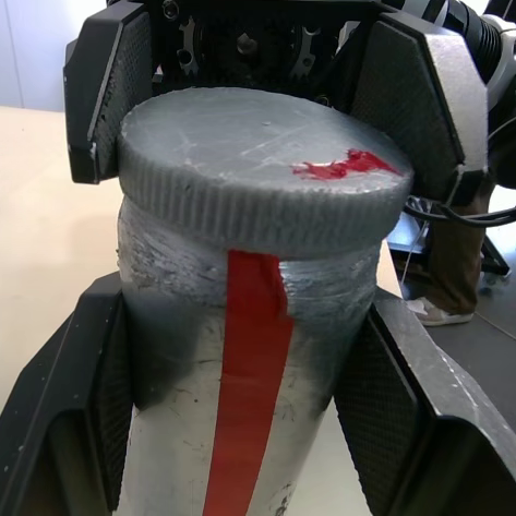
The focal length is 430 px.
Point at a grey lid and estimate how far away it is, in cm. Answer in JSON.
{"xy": [212, 158], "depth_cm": 6.0}
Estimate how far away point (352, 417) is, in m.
0.078
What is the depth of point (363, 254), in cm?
6.3
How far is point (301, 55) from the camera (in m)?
0.112
